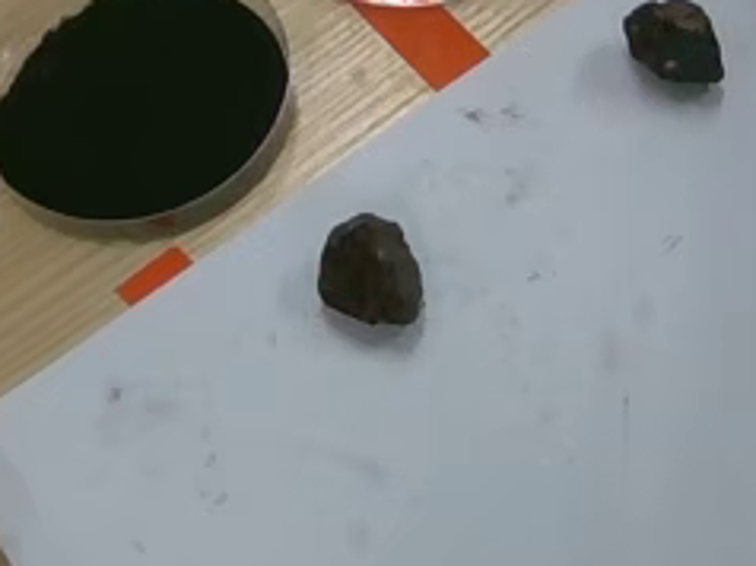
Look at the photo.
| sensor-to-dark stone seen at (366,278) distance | 308 millimetres. |
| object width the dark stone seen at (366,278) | 25 millimetres. |
